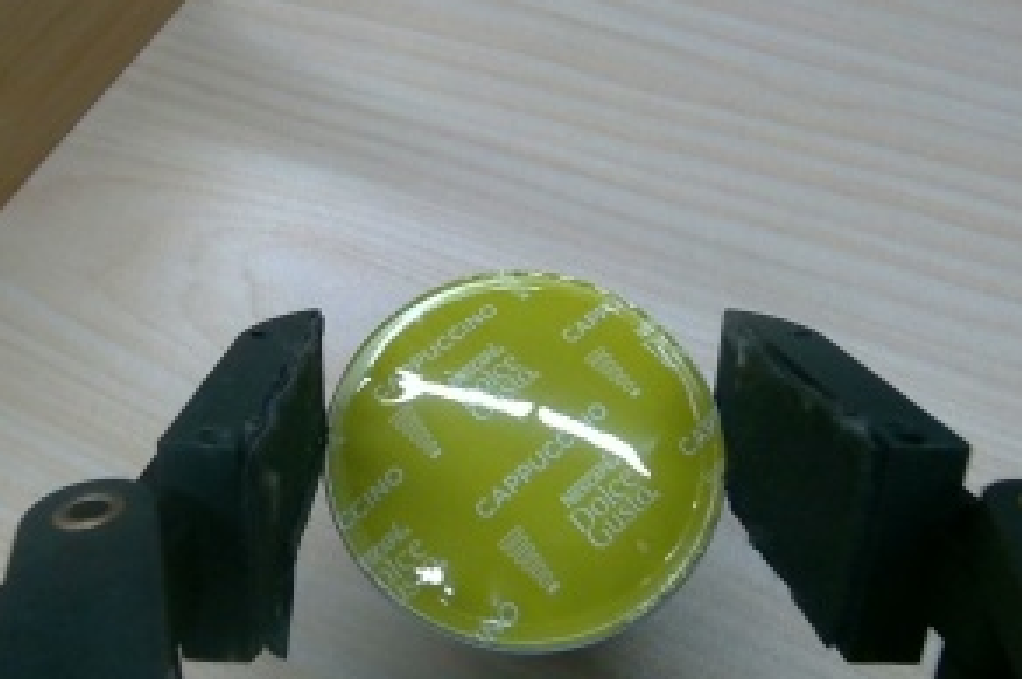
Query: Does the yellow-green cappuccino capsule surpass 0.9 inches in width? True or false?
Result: True.
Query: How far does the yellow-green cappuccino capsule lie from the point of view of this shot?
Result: 4 inches.
